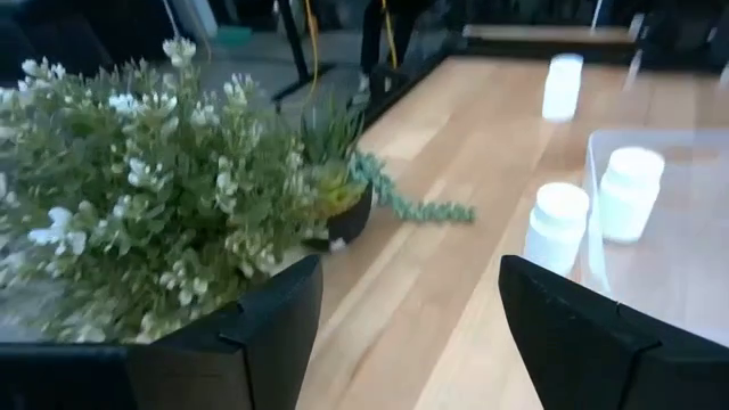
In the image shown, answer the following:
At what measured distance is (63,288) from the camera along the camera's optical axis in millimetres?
182

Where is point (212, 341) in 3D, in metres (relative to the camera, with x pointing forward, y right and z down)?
(0.059, -0.025, 0.021)

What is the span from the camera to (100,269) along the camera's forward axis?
0.594 feet

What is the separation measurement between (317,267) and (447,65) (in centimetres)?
67.9

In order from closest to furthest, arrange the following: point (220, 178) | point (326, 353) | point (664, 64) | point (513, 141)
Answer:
point (220, 178) < point (326, 353) < point (513, 141) < point (664, 64)

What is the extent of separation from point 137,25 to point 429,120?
143.41 inches

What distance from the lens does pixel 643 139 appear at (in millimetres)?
321

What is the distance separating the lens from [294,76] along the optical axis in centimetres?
303.8

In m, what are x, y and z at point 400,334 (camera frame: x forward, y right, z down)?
(0.285, 0.025, 0.097)

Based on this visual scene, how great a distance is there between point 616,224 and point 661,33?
0.427m

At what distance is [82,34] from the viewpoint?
271.3 cm

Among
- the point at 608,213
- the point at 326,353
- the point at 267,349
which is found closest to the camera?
the point at 267,349

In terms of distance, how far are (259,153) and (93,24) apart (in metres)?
3.611

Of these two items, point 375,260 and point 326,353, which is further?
point 375,260

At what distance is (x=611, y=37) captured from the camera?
642 millimetres

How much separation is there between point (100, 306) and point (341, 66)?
316.4cm

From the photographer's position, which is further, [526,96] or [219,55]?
[219,55]

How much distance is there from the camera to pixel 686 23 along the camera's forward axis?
0.512 metres

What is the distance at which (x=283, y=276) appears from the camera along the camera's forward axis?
3.47 inches

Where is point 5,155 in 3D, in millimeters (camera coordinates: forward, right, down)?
(177, -176, -26)

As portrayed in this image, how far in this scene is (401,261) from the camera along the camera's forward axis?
0.343m

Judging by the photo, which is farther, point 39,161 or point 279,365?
point 39,161

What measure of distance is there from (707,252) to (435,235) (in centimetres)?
22.3
